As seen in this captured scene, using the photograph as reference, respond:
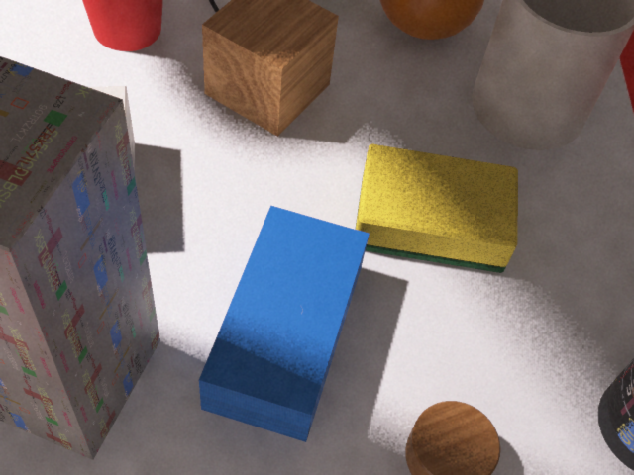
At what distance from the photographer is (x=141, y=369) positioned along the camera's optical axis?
451 millimetres

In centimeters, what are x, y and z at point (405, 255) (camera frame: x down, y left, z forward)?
(1.1, -5.4, 50.9)

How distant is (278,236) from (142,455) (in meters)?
0.137

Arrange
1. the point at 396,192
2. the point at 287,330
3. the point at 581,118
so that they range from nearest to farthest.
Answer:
the point at 287,330 < the point at 396,192 < the point at 581,118

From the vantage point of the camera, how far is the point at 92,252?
1.088 ft

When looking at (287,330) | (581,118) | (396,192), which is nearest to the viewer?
(287,330)

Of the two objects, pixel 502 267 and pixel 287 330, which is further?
pixel 502 267

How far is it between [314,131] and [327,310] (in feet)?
0.532

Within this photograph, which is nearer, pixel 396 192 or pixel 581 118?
pixel 396 192

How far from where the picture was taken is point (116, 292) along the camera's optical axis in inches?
14.68

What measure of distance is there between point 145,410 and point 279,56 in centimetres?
22.3

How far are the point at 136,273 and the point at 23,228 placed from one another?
119 millimetres

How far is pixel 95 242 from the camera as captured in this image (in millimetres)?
331

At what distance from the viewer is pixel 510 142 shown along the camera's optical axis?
0.570 metres

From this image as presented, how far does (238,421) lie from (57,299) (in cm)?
15.9

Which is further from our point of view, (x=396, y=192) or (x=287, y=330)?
(x=396, y=192)

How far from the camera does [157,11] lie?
576 millimetres

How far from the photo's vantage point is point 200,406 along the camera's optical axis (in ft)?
1.469

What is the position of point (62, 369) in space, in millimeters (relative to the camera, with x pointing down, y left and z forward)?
(54, 104, 345)

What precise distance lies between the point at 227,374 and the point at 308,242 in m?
0.090

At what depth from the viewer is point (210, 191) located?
1.733ft

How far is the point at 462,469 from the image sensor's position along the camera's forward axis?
41.8 centimetres

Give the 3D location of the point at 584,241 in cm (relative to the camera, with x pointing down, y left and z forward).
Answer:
(0.3, -16.8, 53.0)
